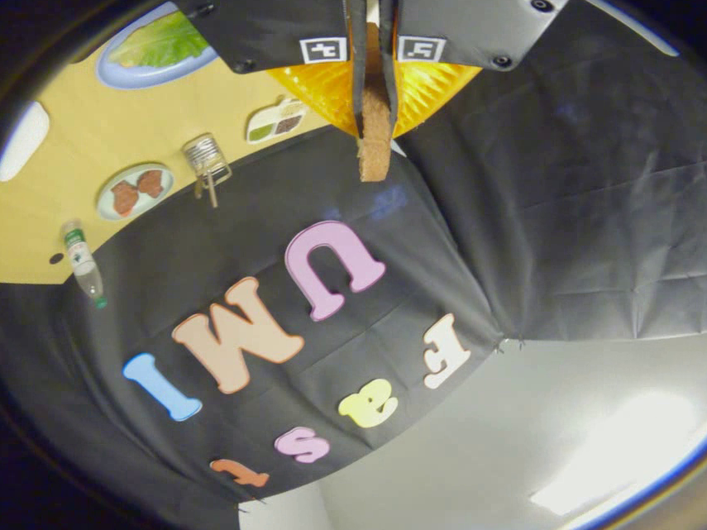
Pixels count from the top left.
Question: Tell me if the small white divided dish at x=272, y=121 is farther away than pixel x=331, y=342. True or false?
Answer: False.

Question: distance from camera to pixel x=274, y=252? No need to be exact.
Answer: 85 centimetres.

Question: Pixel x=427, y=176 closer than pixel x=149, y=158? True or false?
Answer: False.

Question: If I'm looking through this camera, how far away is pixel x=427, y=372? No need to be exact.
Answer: 108 centimetres.

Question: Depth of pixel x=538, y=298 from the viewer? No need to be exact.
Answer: 95 centimetres.

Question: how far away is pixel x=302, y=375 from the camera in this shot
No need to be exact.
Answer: 88 centimetres.

